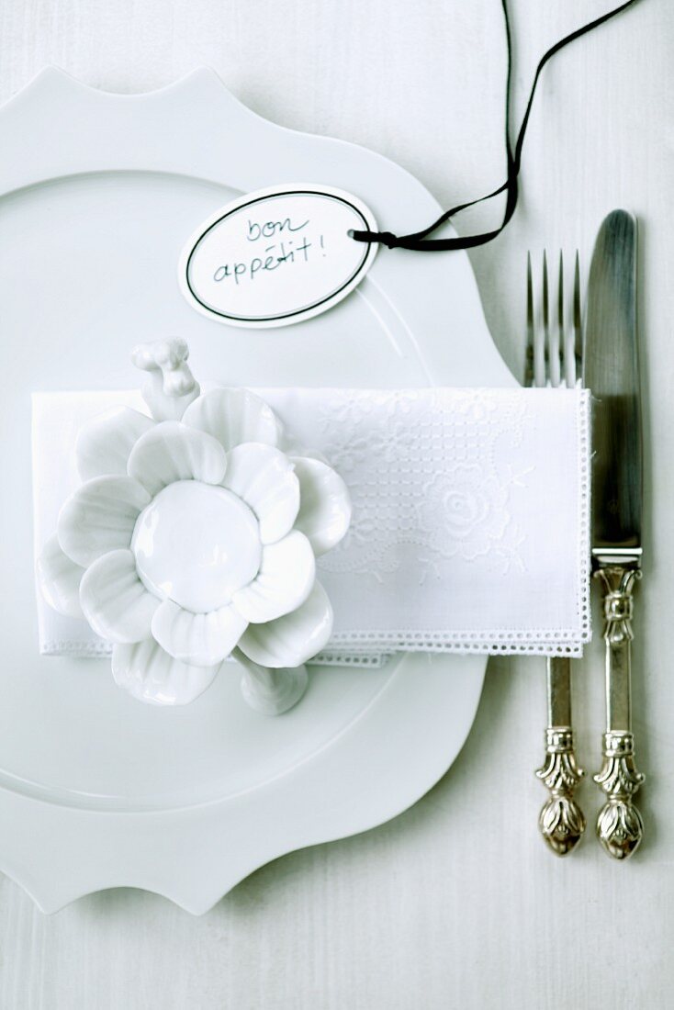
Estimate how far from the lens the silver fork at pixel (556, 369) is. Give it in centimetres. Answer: I'd say 54.0 centimetres.
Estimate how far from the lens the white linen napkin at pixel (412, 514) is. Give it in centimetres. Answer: I'd say 51.5 centimetres.
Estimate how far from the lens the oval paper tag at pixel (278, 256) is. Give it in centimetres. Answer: I'd say 53.1 centimetres.
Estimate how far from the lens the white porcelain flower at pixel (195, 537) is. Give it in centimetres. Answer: I'd say 46.8 centimetres.
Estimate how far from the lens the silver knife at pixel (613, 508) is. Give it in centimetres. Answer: I'd say 52.8 centimetres.
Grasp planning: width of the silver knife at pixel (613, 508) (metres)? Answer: Something like 0.017 metres.
